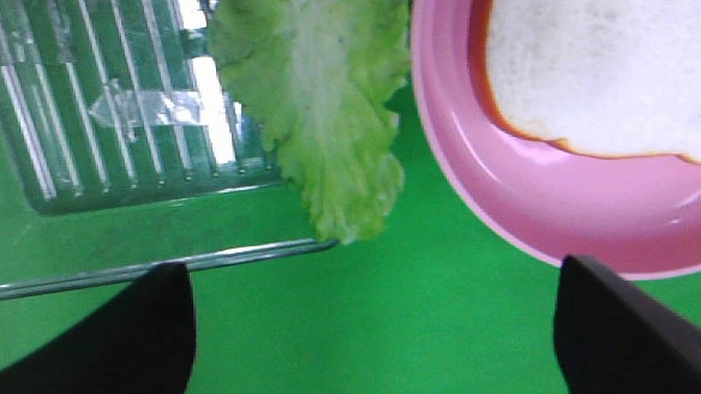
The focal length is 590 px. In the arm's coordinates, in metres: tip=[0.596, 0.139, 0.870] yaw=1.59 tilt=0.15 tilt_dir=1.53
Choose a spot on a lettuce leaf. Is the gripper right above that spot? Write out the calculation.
Lettuce leaf: pixel (310, 52)
Going straight down, the gripper lands at: (338, 172)
Offset right in the picture ≈ -0.006 m
Offset up in the picture ≈ 0.033 m
Picture right, in the arm's axes = (cos(yaw), sin(yaw)) = (cos(1.59), sin(1.59)) = (-0.019, 1.000)
Picture up, in the arm's axes = (-sin(yaw), cos(yaw)) = (-1.000, -0.019)
Move = offset right × picture right + offset up × picture up = -0.006 × (-0.019, 1.000) + 0.033 × (-1.000, -0.019) = (-0.033, -0.007) m
New position = tip + move = (0.596, 0.139) + (-0.033, -0.007) = (0.563, 0.132) m
Distance to move = √((-0.033)² + (-0.007)²) = 0.034 m
Lined up (within 0.02 m)? 0.034 ≥ 0.02, so no
